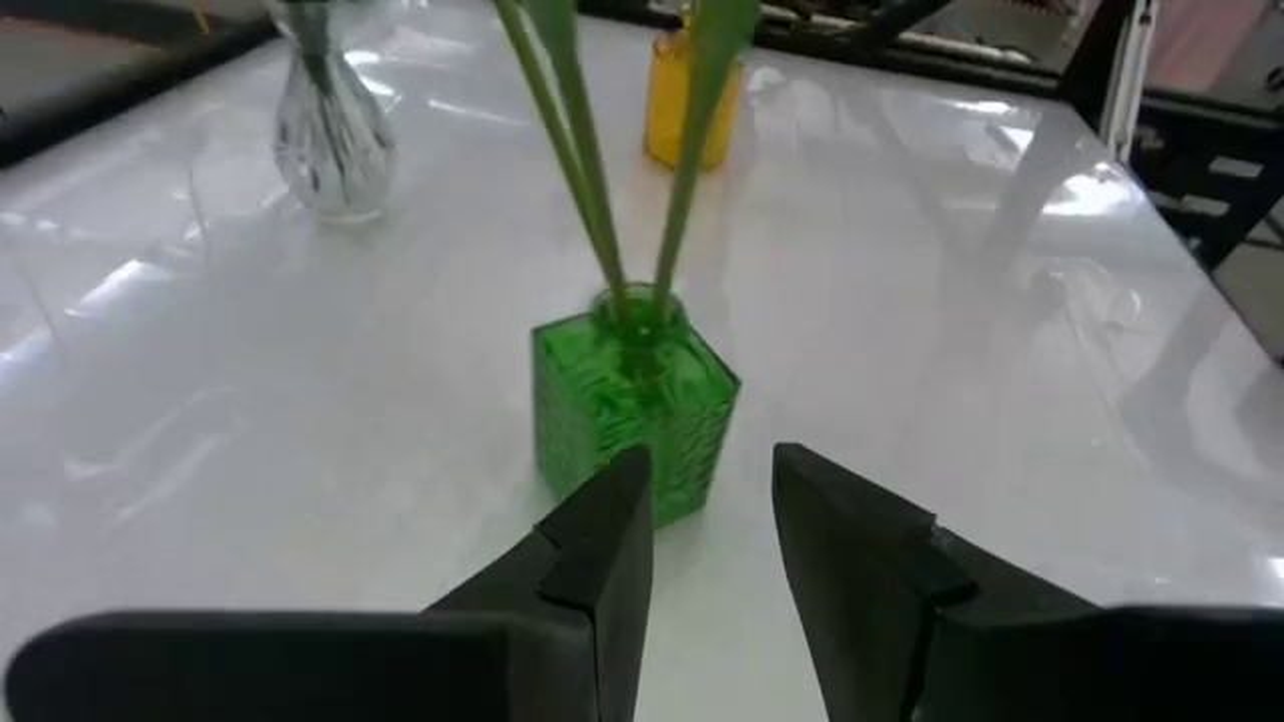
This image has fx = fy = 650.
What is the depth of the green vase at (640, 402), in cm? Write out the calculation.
Actual size ≈ 6.6 cm
Endpoints: (533, 372), (726, 427)
Size in pixels = sqrt((726 - 533)^2 + (427 - 372)^2) = 201 px
Depth = focal length * actual size / size in pixels = 650 * 6.6 / 201 = 21.3 cm
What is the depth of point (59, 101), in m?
0.406
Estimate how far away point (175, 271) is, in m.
0.323
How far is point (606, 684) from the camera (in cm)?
6.4
